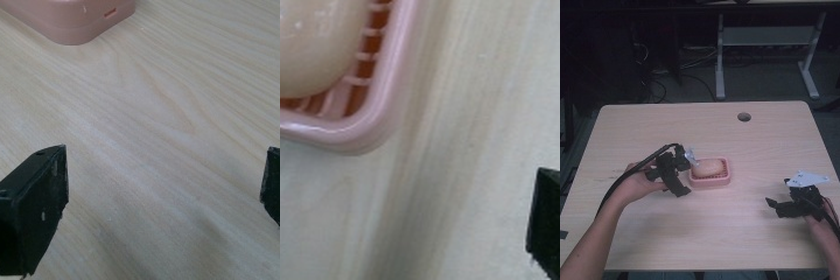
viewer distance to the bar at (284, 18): 13 cm
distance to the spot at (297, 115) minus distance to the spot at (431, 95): -3 cm
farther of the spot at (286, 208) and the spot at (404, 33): the spot at (286, 208)
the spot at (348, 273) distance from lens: 16 cm
